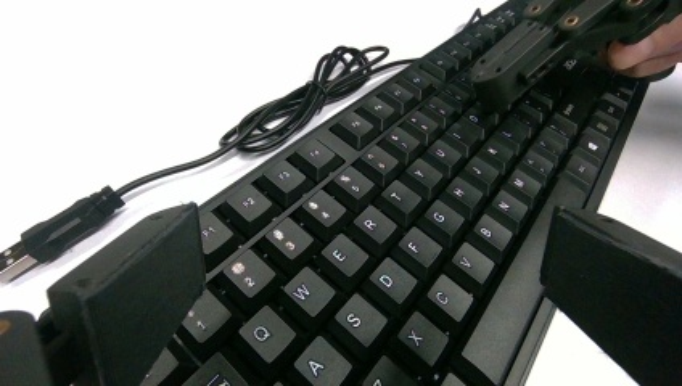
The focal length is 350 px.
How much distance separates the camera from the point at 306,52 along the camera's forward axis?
24.4cm

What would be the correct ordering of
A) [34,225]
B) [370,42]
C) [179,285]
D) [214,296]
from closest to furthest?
[179,285] < [214,296] < [34,225] < [370,42]

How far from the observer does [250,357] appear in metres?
0.105

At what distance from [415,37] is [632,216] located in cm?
19.0

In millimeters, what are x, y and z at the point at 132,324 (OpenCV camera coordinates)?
(-38, 24, 64)

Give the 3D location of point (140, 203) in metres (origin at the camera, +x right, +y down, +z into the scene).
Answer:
(-0.088, 0.005, 0.153)

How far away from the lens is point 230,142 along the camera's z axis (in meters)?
0.168

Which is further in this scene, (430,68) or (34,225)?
(430,68)

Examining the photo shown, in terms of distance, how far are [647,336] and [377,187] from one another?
10.1 cm

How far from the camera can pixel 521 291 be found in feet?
0.432

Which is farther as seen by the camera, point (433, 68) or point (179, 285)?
point (433, 68)

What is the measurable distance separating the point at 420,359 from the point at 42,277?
0.455 ft

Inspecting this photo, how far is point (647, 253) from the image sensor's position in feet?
0.202

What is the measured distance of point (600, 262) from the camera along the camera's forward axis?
69mm

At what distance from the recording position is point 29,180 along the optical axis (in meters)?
0.152

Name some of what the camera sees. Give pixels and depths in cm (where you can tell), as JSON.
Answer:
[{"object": "cable", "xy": [306, 103]}, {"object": "plug", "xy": [55, 234], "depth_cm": 12.9}]

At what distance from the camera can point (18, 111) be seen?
6.89 inches

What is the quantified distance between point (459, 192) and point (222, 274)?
10.4 centimetres
